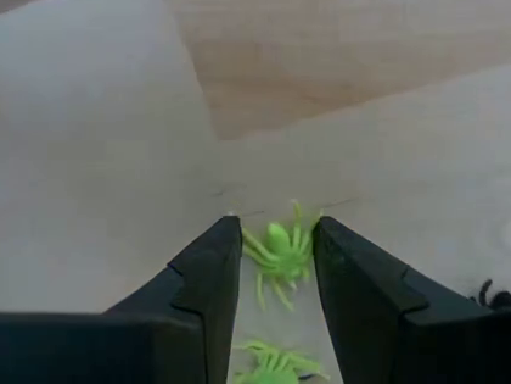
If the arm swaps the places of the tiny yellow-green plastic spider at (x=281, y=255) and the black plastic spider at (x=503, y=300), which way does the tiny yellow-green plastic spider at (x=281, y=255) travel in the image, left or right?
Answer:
Right.
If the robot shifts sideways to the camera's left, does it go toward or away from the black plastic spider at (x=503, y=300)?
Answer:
Away from.
